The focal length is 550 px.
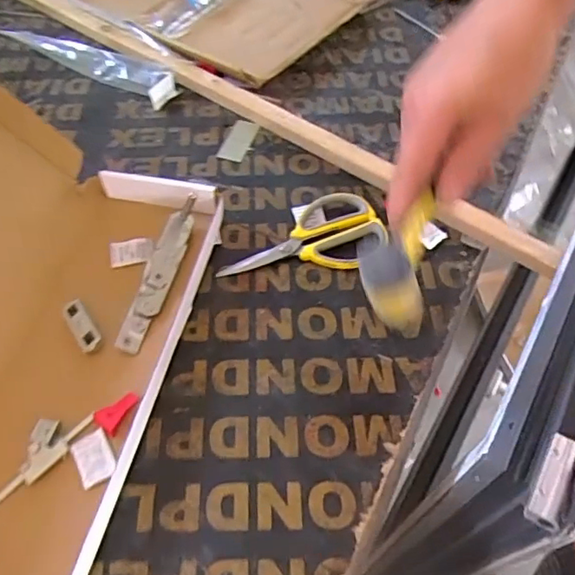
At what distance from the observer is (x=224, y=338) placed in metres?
0.491

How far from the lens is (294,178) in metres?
0.616

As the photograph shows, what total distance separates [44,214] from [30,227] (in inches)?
0.88

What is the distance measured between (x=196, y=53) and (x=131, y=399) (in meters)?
0.471

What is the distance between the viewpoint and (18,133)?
534mm

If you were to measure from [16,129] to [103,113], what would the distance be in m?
0.170

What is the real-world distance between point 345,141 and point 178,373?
1.069 ft

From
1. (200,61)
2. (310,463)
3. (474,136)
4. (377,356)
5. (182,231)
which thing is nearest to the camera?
(474,136)

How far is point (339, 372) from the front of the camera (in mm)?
466

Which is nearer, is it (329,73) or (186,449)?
(186,449)

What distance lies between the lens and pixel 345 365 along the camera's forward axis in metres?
0.472

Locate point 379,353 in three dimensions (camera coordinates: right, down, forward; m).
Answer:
(0.080, 0.057, 0.483)

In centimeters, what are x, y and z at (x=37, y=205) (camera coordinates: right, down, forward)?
(-23.8, -7.8, 51.9)

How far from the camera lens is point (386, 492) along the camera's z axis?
1.358 ft

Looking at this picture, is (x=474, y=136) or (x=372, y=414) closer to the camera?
(x=474, y=136)

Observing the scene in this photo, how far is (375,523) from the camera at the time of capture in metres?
0.401

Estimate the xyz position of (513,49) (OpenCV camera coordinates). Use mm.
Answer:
(124, -130, 311)

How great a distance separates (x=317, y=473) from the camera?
1.373 feet

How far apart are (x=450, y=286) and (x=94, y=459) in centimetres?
34.8

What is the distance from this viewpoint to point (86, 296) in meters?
0.513

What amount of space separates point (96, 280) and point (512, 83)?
1.264ft

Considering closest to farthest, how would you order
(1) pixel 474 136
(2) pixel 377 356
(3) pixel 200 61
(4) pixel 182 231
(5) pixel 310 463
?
(1) pixel 474 136
(5) pixel 310 463
(2) pixel 377 356
(4) pixel 182 231
(3) pixel 200 61

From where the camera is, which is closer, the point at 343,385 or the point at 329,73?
the point at 343,385
